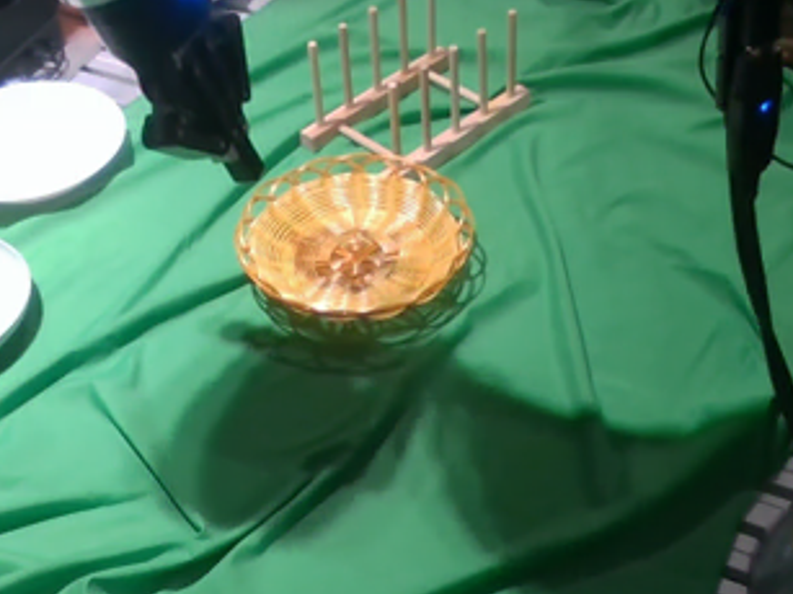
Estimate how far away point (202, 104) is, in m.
0.778
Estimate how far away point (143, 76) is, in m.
0.744
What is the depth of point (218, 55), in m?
0.779
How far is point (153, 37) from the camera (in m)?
0.722
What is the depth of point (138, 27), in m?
0.715
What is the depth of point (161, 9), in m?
0.711
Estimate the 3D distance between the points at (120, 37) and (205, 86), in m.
0.065
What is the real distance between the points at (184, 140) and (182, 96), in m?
0.028
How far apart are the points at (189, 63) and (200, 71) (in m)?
0.008
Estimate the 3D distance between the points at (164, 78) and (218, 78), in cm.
5.7
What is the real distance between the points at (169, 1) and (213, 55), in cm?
6.8
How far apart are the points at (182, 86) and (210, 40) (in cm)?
4.0
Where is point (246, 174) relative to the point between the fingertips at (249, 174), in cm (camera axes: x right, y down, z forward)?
0.0, 0.3, -1.7
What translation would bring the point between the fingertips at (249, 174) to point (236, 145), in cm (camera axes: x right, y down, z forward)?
-0.5, -1.3, -3.4
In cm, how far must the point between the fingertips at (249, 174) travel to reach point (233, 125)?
4.0
